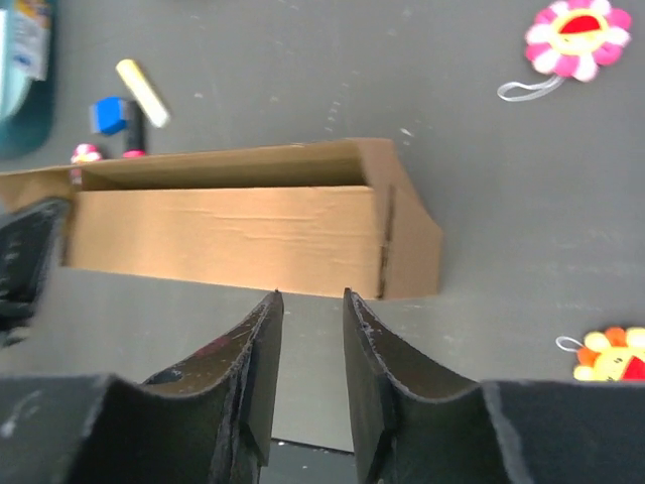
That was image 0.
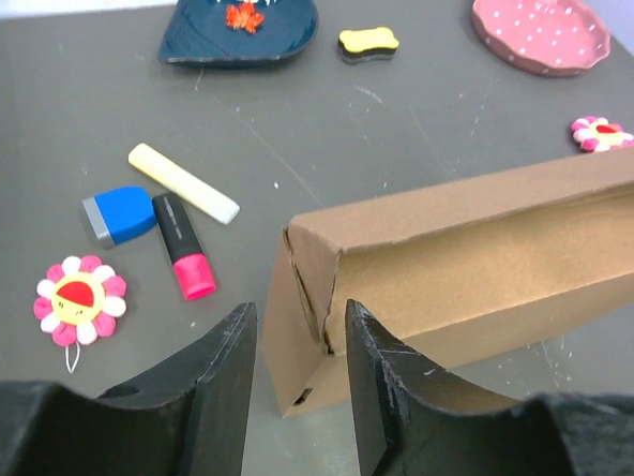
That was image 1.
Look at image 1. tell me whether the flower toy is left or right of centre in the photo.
left
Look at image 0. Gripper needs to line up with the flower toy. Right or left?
right
